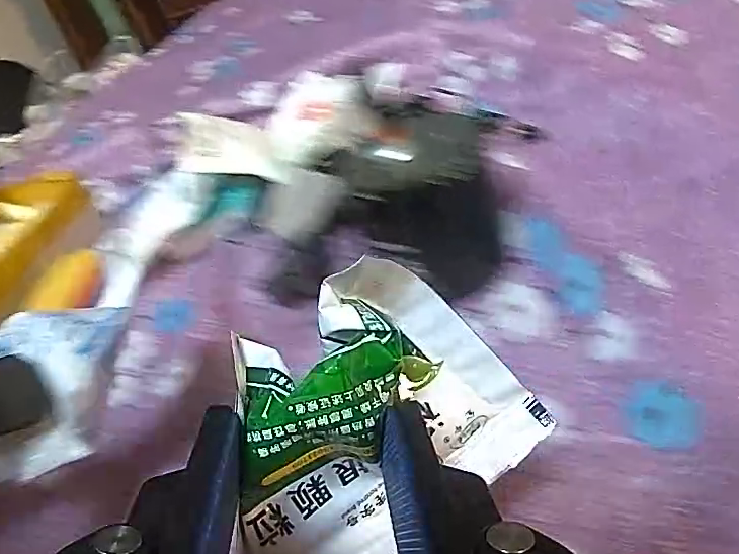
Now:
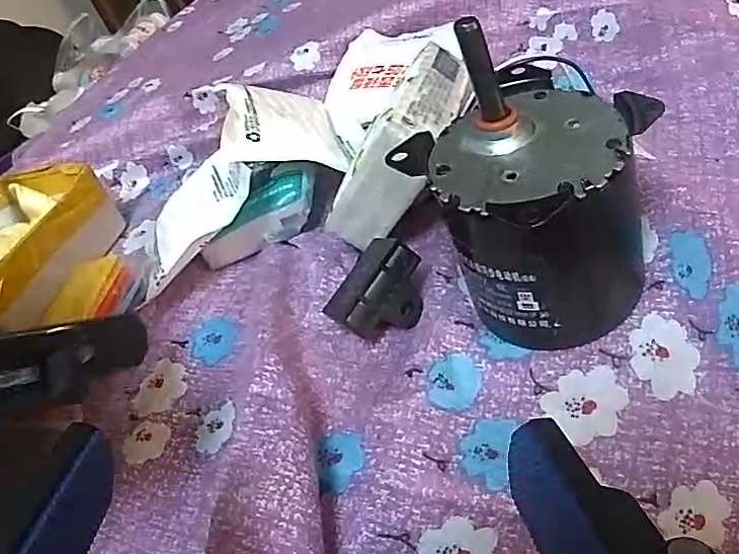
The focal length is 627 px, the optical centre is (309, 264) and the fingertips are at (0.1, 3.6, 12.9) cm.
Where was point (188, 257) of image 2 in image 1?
[153, 251]
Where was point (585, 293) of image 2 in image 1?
[450, 264]
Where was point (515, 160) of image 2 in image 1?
[402, 164]
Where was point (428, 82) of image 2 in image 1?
[353, 113]
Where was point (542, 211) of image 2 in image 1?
[406, 202]
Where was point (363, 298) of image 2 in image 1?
[288, 275]
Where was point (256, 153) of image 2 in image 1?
[213, 166]
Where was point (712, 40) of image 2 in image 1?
[595, 74]
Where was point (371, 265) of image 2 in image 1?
[296, 251]
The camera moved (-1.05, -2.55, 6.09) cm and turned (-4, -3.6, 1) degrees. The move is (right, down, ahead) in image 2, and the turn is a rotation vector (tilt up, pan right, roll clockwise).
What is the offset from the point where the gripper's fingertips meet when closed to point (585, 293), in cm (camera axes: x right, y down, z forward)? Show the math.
Match in image 1: (450, 264)
Lens distortion: too large to triangulate
Depth ≈ 15.7 cm
Right of the camera ≈ 7.4 cm
Down from the camera ≈ 0.8 cm
Offset = (right, down, depth) − fingertips = (7.4, 0.8, 15.7) − (0.1, 3.6, 12.9) = (7.3, -2.8, 2.8) cm
If I closed now, would that point be between the fingertips? no
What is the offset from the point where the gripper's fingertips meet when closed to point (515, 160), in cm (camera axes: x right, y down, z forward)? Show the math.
Match in image 1: (402, 164)
Lens distortion: too large to triangulate
Depth ≈ 15.6 cm
Right of the camera ≈ 5.4 cm
Down from the camera ≈ -2.7 cm
Offset = (right, down, depth) − fingertips = (5.4, -2.7, 15.6) − (0.1, 3.6, 12.9) = (5.3, -6.3, 2.7) cm
If I closed now, would that point be between the fingertips? no
